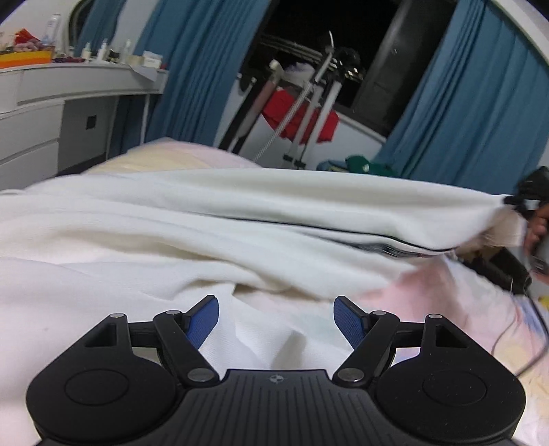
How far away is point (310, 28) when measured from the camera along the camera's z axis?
138.4 cm

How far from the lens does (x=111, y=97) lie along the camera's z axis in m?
1.374

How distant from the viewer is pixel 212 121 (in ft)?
5.181

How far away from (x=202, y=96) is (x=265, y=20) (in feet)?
2.391

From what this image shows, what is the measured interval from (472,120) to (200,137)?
1.885 meters

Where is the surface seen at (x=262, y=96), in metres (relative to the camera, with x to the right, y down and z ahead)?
(-0.056, -0.583, 0.945)

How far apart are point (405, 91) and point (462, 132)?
0.488 metres

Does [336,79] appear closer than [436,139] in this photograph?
Yes

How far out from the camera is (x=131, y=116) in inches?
60.65

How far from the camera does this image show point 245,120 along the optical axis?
0.920 meters

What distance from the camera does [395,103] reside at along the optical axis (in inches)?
58.00

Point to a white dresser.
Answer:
(41, 113)

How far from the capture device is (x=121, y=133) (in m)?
1.609

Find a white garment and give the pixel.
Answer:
[213, 219]

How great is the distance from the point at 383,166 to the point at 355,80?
0.698 meters

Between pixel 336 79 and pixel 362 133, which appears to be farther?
pixel 362 133

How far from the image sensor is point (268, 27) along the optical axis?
1.434 m

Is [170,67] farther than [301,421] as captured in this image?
Yes

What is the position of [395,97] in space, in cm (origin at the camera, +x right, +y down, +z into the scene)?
(83.4, -98.4, 145.2)
